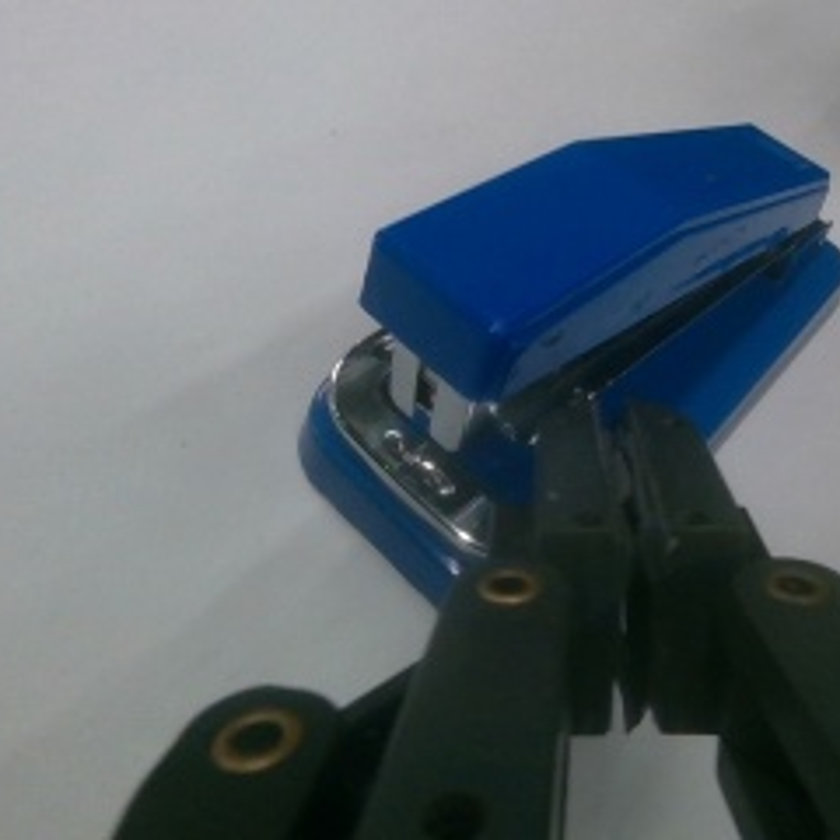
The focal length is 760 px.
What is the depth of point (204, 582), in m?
0.12
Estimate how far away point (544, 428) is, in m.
0.10
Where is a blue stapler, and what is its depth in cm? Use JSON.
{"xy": [624, 274], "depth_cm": 9.5}
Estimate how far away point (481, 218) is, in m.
0.10
